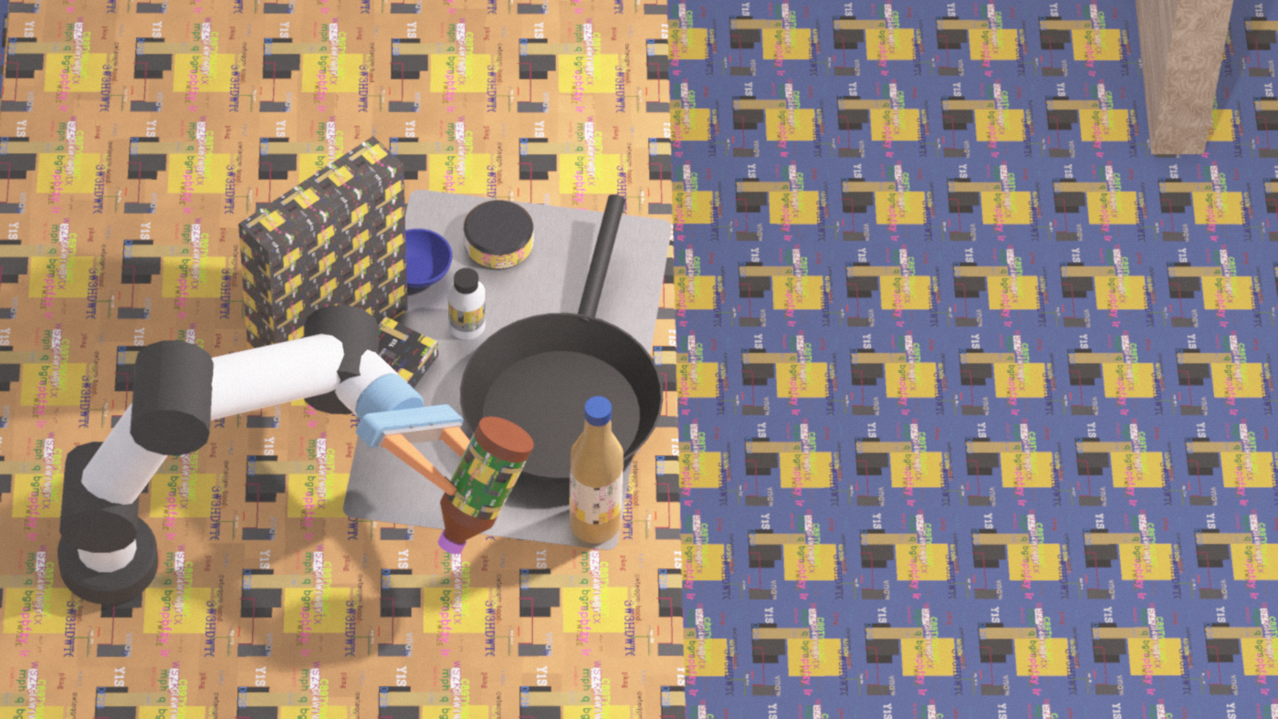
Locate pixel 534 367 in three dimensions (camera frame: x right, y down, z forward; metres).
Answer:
(-0.125, 0.009, 5.592)

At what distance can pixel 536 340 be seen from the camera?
559.7cm

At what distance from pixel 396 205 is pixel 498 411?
281mm

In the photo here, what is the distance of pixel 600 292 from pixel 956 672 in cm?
110.9

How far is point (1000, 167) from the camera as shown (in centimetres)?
699.1

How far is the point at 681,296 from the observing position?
269.10 inches

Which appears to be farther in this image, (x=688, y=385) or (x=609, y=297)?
(x=688, y=385)

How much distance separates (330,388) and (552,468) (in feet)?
0.99

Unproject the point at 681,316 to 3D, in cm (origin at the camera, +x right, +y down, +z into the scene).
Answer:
(6.2, -6.3, 681.5)

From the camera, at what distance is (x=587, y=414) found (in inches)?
207.77

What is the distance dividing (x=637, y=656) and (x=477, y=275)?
51.8cm

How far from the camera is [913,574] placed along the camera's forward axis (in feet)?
21.52

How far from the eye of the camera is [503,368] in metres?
5.59

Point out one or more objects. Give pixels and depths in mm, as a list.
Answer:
- bottle (466, 305): 5565 mm
- can (498, 234): 5670 mm

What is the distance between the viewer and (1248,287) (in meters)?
6.87

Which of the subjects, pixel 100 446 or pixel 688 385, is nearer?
pixel 100 446

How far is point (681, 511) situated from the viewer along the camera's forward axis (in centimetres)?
661.2

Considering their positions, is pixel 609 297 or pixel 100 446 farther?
pixel 609 297
